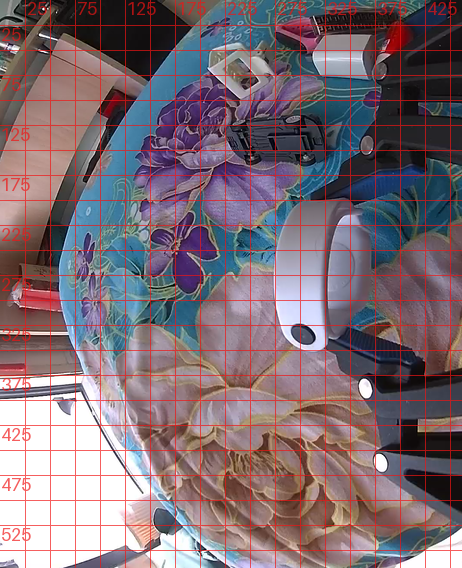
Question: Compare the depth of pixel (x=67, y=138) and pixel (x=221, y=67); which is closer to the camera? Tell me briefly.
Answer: Pixel (x=221, y=67) is closer to the camera.

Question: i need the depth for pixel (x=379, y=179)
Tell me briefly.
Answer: It's about 6.9 centimeters away.

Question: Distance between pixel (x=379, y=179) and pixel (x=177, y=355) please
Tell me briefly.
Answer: The distance is about 18.0 centimeters.

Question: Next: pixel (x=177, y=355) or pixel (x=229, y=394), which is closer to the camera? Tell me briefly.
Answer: Pixel (x=229, y=394), it seems.

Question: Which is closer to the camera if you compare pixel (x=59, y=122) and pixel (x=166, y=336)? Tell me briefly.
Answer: Pixel (x=166, y=336) sits closer.

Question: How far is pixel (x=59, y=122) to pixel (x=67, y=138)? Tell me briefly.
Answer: approx 10.3 centimeters

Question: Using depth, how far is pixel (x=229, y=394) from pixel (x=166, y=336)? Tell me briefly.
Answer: They're about 6.9 centimeters apart.

